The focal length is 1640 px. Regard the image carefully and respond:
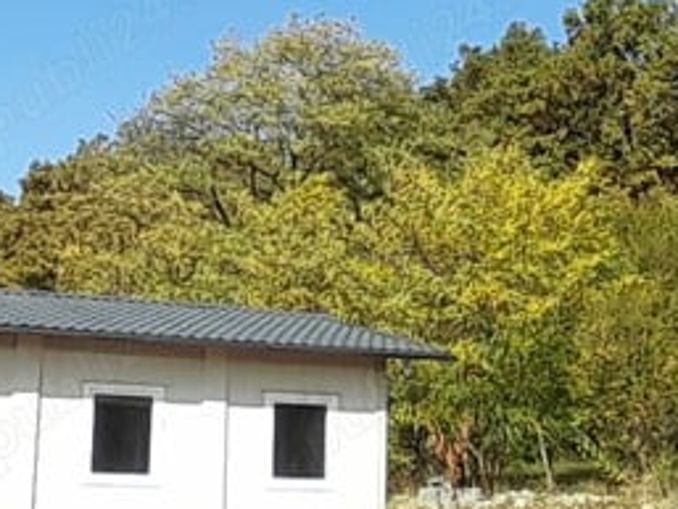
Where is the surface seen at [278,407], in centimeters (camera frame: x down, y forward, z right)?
(154, 1663, -58)

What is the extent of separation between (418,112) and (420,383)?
13.0 metres

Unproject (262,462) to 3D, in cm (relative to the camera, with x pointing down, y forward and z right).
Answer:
(206, 1642, -73)

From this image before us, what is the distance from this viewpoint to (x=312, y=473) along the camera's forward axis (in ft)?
54.4

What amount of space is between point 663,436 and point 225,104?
14756 millimetres

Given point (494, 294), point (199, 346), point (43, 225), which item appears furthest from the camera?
point (43, 225)

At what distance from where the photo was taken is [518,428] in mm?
27165

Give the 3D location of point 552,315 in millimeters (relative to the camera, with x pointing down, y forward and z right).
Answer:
(969, 25937, 3418)

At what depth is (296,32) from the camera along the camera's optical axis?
37.9 meters

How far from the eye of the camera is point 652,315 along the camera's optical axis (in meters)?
26.7

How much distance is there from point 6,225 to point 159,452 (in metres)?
24.2

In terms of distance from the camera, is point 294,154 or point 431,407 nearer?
point 431,407

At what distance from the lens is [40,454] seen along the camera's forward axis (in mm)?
15775

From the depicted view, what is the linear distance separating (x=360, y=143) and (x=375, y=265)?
428 inches

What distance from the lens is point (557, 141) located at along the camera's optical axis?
119 ft

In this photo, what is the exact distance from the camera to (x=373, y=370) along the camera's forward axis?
55.2ft

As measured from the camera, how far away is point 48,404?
15.9 metres

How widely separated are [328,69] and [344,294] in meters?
12.6

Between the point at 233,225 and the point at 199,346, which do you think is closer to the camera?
the point at 199,346

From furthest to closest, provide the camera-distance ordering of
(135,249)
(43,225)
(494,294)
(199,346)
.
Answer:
(43,225) → (135,249) → (494,294) → (199,346)

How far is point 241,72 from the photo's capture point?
3780 centimetres

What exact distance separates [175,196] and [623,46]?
10723 millimetres
